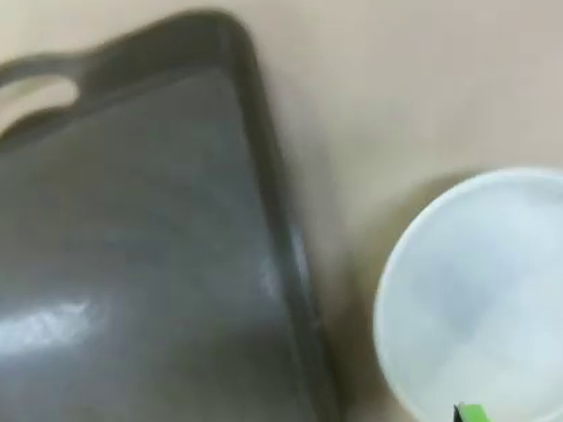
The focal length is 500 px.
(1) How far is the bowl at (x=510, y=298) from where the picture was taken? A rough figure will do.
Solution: Looks like 225 millimeters.
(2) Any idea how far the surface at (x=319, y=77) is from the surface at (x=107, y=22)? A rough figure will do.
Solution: roughly 114 millimeters
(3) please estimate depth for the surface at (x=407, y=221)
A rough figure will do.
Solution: Roughly 231 millimeters.
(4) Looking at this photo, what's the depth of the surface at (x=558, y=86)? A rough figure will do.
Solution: It's roughly 219 millimeters from the lens.
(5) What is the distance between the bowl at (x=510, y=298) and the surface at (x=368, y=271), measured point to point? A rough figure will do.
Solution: About 74 millimeters, straight-line.
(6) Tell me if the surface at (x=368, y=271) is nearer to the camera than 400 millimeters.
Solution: yep
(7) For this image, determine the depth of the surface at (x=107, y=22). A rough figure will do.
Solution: Around 236 millimeters.
